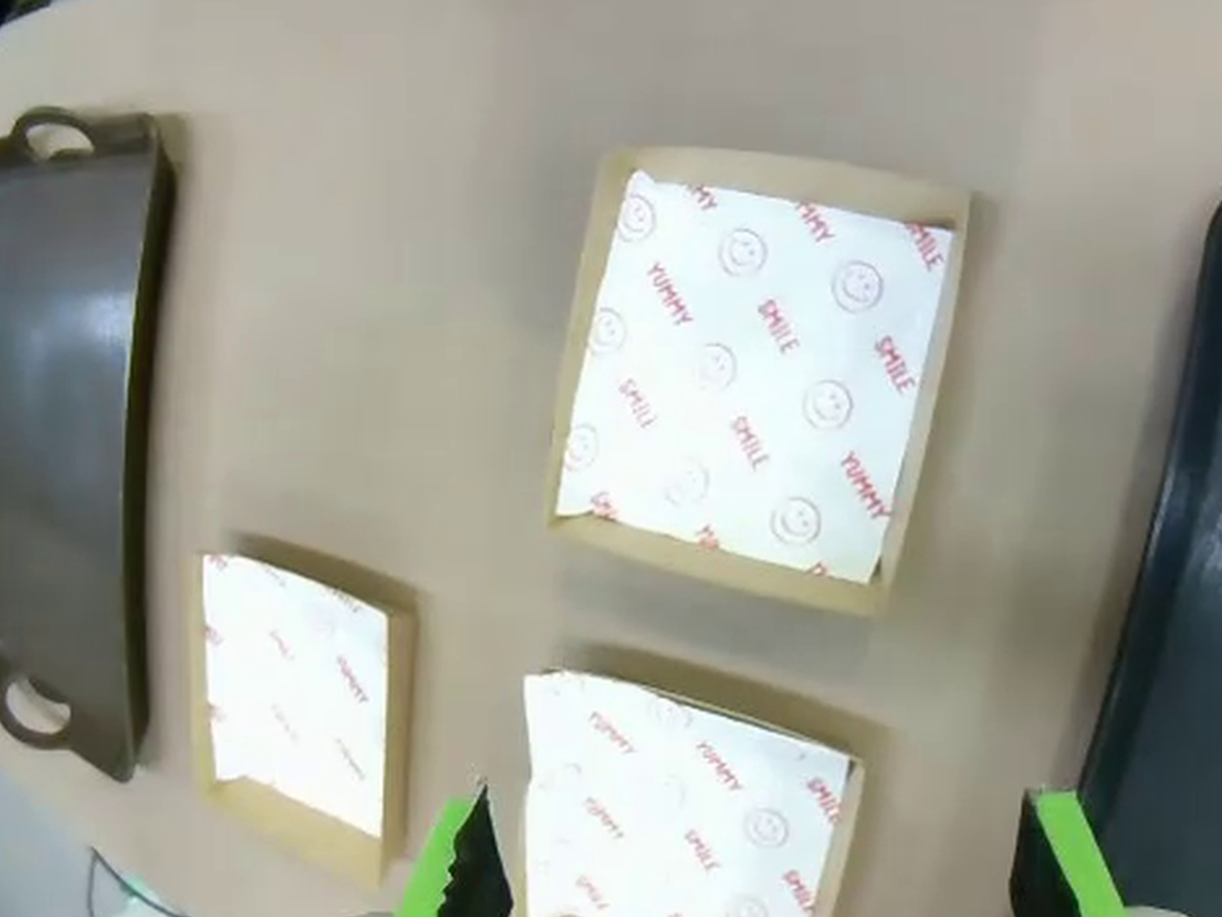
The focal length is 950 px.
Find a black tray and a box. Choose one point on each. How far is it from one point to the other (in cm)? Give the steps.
Black tray: pixel (56, 235), depth ≈ 45.2 cm
Box: pixel (926, 209), depth ≈ 30.3 cm
Offset across the image ≈ 49.8 cm
Depth offset = 45.2 - 30.3 = 14.9 cm
Straight-line distance = √(offset across the image² + depth offset²) = √(49.8² + 14.9²) = 52.0 cm
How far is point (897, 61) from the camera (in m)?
0.300
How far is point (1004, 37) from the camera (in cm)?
28.7
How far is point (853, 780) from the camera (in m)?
0.338
